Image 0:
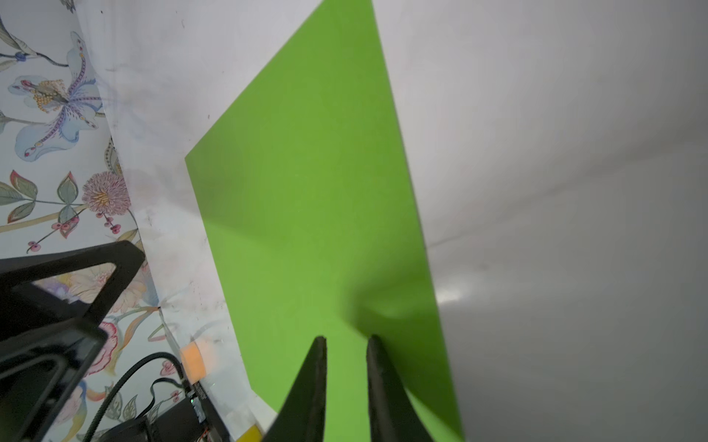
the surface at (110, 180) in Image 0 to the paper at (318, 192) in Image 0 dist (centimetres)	67
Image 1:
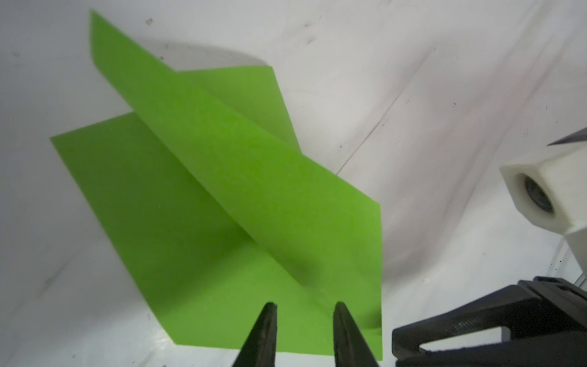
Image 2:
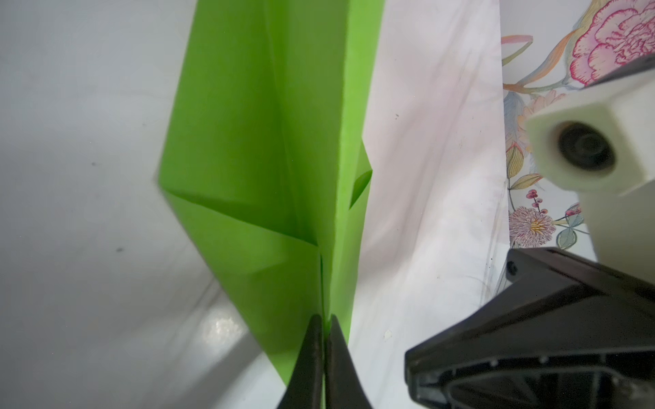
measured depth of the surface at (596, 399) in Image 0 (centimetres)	5
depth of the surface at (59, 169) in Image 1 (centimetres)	9
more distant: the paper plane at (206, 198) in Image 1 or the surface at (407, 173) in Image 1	surface at (407, 173) in Image 1
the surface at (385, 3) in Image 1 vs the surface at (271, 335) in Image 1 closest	surface at (271, 335) in Image 1
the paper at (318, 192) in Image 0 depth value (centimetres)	10
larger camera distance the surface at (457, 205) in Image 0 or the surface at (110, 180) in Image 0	surface at (110, 180) in Image 0
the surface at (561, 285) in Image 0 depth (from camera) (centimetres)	5
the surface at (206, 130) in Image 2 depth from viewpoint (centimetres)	7
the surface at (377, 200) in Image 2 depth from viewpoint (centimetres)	15
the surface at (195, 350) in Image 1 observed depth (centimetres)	12
